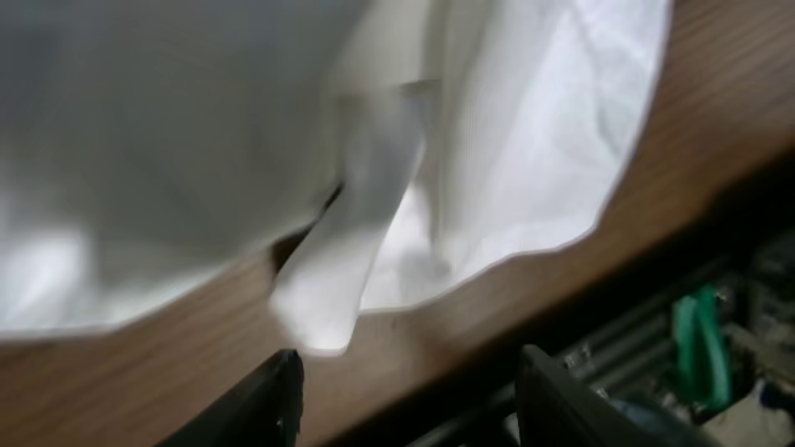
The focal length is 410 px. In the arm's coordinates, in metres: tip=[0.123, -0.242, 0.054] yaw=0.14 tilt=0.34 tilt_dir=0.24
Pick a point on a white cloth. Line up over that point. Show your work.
White cloth: pixel (196, 112)
Going straight down, the gripper lands at: (345, 255)
Gap right in the image ≈ -0.040 m
Gap up in the image ≈ 0.052 m
Image right, in the arm's axes = (cos(yaw), sin(yaw)) = (cos(0.14), sin(0.14)) = (0.990, 0.140)
Image up, in the arm's axes = (-sin(yaw), cos(yaw)) = (-0.140, 0.990)
Move = gap right × image right + gap up × image up = -0.040 × (0.990, 0.140) + 0.052 × (-0.140, 0.990) = (-0.047, 0.046) m
Target = tip + move = (0.123, -0.242) + (-0.047, 0.046) = (0.076, -0.196) m
Length of the move = √((-0.047)² + 0.046²) = 0.066 m
Lined up to begin with (within 0.02 m)? 0.066 ≥ 0.02, so no
